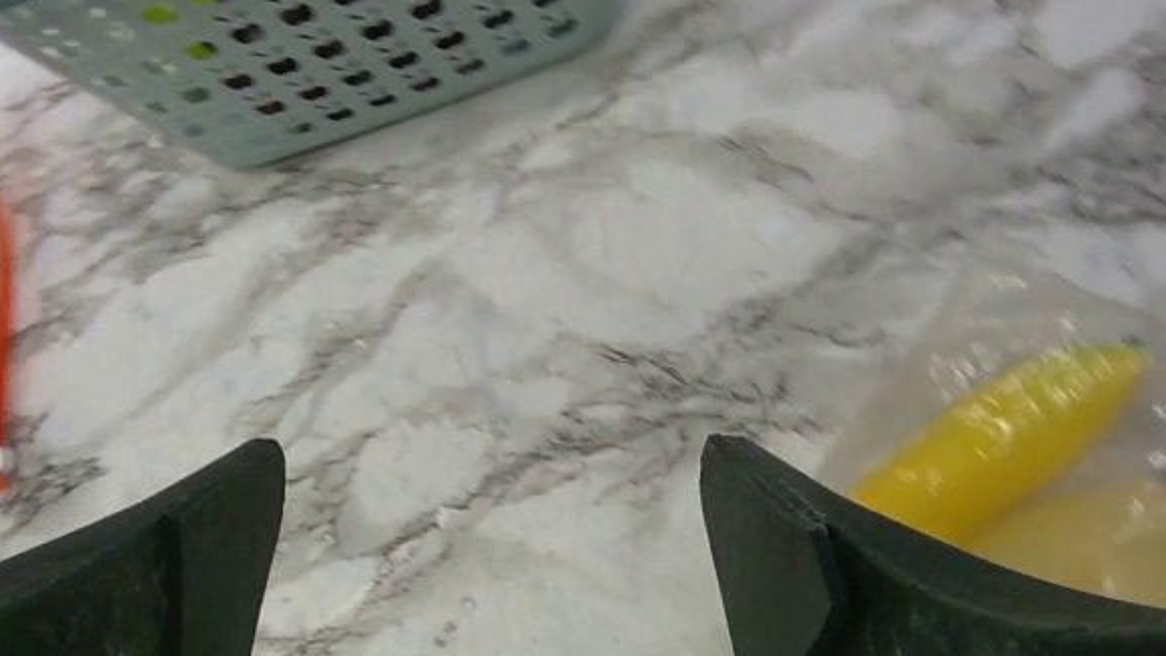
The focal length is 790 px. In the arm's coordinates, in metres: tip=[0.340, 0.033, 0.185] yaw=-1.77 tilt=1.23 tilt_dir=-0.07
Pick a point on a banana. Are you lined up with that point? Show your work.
Banana: at (1006, 444)
Going straight down, the gripper lands at: (656, 535)
Offset right in the picture ≈ 0.112 m
Offset up in the picture ≈ 0.015 m
Picture right, in the arm's axes = (cos(yaw), sin(yaw)) = (cos(-1.77), sin(-1.77)) = (-0.198, -0.980)
Picture up, in the arm's axes = (-sin(yaw), cos(yaw)) = (0.980, -0.198)
Move = offset right × picture right + offset up × picture up = 0.112 × (-0.198, -0.980) + 0.015 × (0.980, -0.198) = (-0.007, -0.113) m
New position = tip + move = (0.340, 0.033) + (-0.007, -0.113) = (0.333, -0.080) m
Distance to move = √((-0.007)² + (-0.113)²) = 0.113 m
Lined up (within 0.02 m)? 0.113 ≥ 0.02, so no
